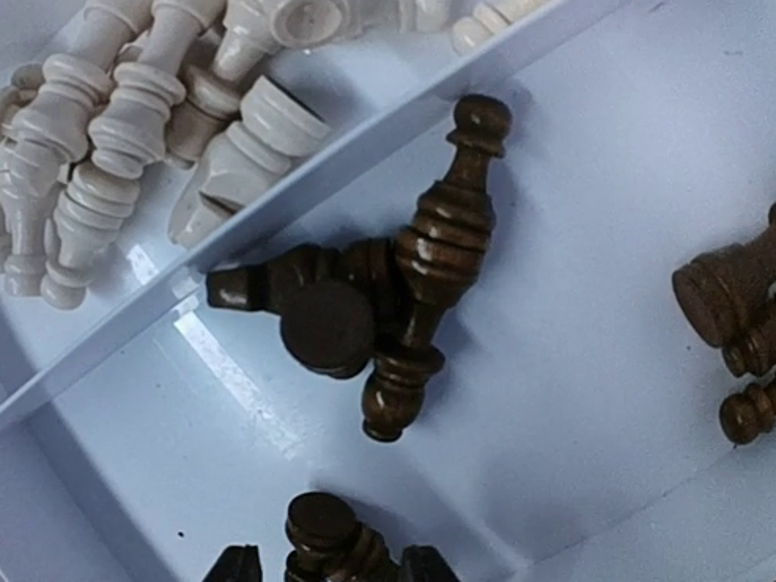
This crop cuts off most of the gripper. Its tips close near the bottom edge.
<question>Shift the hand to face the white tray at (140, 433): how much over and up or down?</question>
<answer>48 millimeters left, 1 millimeter up.</answer>
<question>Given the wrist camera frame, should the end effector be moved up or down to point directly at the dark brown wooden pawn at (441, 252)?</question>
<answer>Up.</answer>
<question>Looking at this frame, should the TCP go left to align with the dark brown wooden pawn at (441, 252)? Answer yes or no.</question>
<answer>No.</answer>
